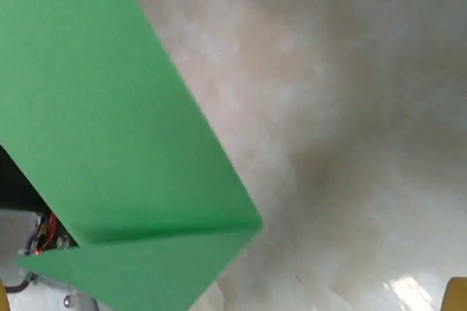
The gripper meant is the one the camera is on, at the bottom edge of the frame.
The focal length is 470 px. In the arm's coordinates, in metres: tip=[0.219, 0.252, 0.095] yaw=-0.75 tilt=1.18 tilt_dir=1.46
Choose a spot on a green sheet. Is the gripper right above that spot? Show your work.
Green sheet: pixel (61, 62)
Going straight down, the gripper lands at: (456, 304)
Offset right in the image ≈ -0.016 m
Offset up in the image ≈ 0.051 m
Image right, in the arm's axes = (cos(yaw), sin(yaw)) = (cos(-0.75), sin(-0.75)) = (0.732, -0.682)
Image up, in the arm's axes = (-sin(yaw), cos(yaw)) = (0.682, 0.732)
Move = offset right * image right + offset up * image up = -0.016 * (0.732, -0.682) + 0.051 * (0.682, 0.732) = (0.023, 0.048) m
New position = tip + move = (0.219, 0.252) + (0.023, 0.048) = (0.242, 0.300) m
Length of the move = sqrt(0.023^2 + 0.048^2) = 0.053 m
Lined up (within 0.02 m)? 0.053 >= 0.02, so no
